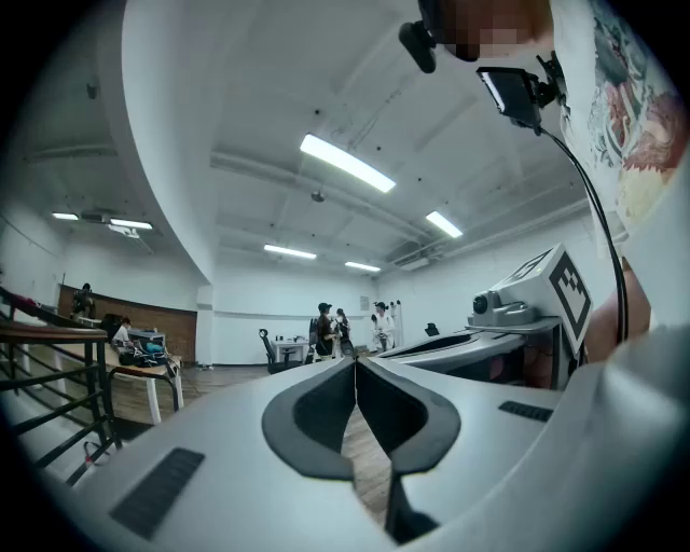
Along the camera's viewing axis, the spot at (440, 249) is 4.15 metres out.
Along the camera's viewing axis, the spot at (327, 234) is 4.29 metres out.
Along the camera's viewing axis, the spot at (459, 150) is 2.11 metres out.
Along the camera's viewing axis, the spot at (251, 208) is 3.08 metres out.
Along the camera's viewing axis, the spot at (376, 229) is 4.15 metres out.
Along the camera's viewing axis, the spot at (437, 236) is 4.32 metres out.
